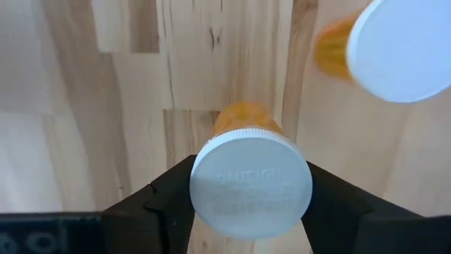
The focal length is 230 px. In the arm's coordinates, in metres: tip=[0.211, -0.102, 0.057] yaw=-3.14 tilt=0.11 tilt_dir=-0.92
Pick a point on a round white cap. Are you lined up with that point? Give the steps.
Round white cap: pixel (251, 180)
Where the gripper would land: (248, 168)
Error right in the image ≈ 0.001 m
Error up in the image ≈ 0.009 m, ignoring height (the point only appears below the landing spot because of the viewpoint)
Image right, in the arm's axes = (cos(yaw), sin(yaw)) = (cos(-3.14), sin(-3.14)) = (-1.000, -0.002)
Image up, in the arm's axes = (-sin(yaw), cos(yaw)) = (0.002, -1.000)
Move = error right × image right + error up × image up = 0.001 × (-1.000, -0.002) + 0.009 × (0.002, -1.000) = (-0.001, -0.009) m
Target = tip + move = (0.211, -0.102) + (-0.001, -0.009) = (0.210, -0.111) m
Length of the move = √((-0.001)² + (-0.009)²) = 0.009 m
Lined up (within 0.02 m)? 0.009 < 0.02, so yes
